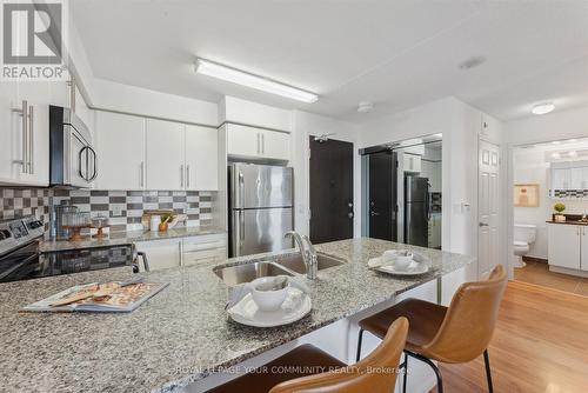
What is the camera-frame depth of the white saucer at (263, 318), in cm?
79.1
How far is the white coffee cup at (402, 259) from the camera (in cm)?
124.4
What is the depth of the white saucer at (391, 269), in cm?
126.4
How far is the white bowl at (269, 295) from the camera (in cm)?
78.9
